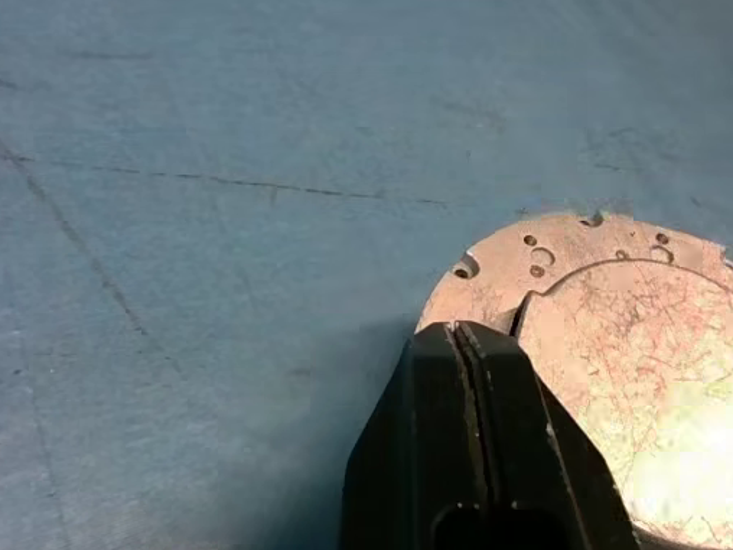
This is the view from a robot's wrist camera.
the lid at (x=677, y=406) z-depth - 9.5 centimeters.
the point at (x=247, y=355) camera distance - 13.6 centimeters.
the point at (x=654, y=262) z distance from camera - 11.4 centimeters.
